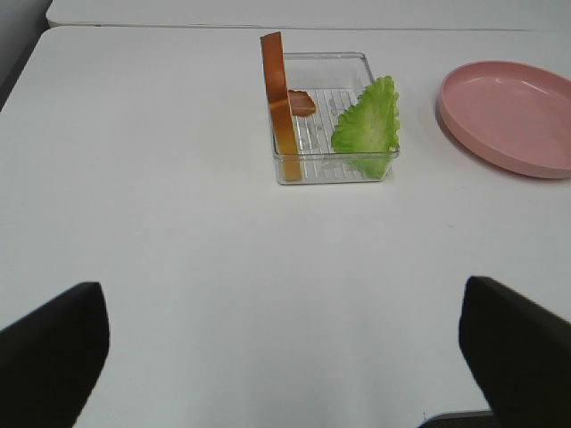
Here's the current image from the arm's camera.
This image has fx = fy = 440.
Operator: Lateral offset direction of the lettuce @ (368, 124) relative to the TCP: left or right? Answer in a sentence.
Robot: The side of the gripper that the lettuce @ (368, 124) is on is the right.
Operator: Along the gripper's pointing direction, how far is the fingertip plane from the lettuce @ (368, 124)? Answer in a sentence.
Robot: The approach depth from the fingertips to the lettuce @ (368, 124) is about 0.402 m.
